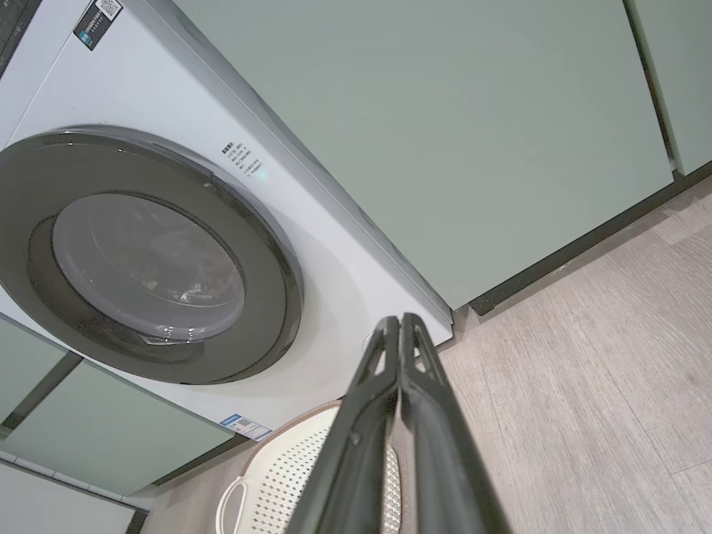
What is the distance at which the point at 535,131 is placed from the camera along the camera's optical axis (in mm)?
473

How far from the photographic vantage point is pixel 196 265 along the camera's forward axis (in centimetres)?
64.3

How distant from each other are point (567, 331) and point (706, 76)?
41.1cm

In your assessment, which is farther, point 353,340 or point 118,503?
point 118,503

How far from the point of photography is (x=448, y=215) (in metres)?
0.551

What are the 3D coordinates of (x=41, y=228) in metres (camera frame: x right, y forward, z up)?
(-0.466, 0.578, 0.058)

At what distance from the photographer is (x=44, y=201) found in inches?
21.40

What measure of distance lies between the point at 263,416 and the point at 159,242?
48.1 centimetres

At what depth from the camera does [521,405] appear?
0.538 metres

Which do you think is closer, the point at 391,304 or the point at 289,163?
the point at 289,163

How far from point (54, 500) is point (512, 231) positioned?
1.427 metres

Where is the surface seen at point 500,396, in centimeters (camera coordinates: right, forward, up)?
(24.0, 57.4, -21.4)

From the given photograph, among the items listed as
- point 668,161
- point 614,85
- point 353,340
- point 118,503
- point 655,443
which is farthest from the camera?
point 118,503

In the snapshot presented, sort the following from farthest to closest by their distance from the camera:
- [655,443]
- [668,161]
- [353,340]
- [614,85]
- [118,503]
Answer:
[118,503] → [353,340] → [668,161] → [614,85] → [655,443]

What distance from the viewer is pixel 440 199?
1.760ft

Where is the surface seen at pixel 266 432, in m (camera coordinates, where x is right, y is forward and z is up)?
(-0.217, 0.925, -0.410)

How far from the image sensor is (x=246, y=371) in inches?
28.56

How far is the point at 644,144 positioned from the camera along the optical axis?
0.477 meters

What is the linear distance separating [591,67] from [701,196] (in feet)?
1.137

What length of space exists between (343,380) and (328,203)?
414 millimetres

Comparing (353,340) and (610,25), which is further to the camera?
(353,340)

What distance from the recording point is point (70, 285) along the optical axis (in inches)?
25.86

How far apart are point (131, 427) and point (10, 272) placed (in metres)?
0.488
